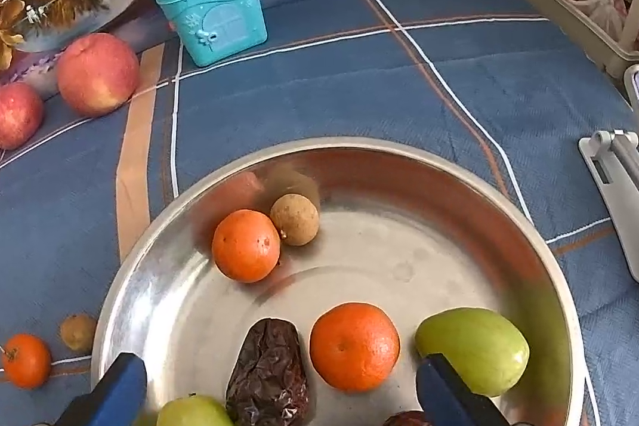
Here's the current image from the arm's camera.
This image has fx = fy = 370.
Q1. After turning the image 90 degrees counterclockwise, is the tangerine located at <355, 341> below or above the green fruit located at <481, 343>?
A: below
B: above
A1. A

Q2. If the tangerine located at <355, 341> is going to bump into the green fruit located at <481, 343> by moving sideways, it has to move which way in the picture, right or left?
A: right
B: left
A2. A

